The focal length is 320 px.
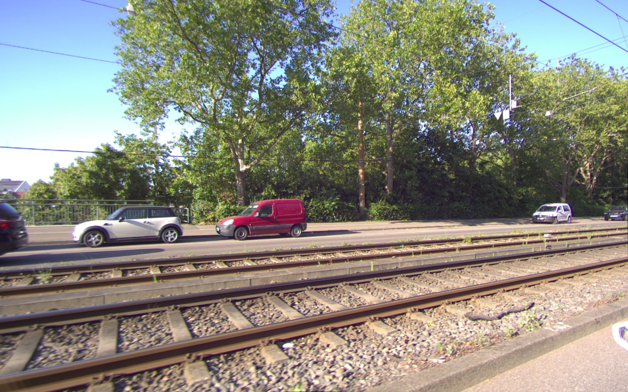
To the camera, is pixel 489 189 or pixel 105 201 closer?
pixel 105 201

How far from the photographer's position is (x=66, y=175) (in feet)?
55.3

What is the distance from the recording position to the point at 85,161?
686 inches

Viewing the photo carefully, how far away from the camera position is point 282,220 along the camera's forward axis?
48.8 feet

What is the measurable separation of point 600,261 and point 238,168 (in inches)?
724

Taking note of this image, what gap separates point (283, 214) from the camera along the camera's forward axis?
49.0ft

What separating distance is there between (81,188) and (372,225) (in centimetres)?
1671

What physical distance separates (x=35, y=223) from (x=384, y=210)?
866 inches

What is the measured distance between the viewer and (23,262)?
25.6 feet

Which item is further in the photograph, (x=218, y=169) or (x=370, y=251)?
(x=218, y=169)

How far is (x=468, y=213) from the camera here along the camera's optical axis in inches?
1235

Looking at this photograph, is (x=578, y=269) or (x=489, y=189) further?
(x=489, y=189)

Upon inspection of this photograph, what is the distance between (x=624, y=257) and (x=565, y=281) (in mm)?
3954

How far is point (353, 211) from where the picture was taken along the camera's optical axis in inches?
969

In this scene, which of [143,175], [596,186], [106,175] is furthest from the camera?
[596,186]

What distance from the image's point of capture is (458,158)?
29.2 metres

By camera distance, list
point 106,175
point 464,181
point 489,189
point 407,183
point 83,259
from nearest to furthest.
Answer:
point 83,259 → point 106,175 → point 407,183 → point 464,181 → point 489,189

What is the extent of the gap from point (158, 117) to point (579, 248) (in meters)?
24.2

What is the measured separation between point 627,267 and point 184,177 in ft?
68.6

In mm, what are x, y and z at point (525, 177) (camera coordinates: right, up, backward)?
(28048, 2659, -43111)

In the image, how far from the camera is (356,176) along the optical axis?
28.1m

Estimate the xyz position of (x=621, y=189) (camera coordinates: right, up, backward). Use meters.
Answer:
(48.19, 1.34, -50.81)

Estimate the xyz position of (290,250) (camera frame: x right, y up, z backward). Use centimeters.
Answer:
(-68, -131, -839)
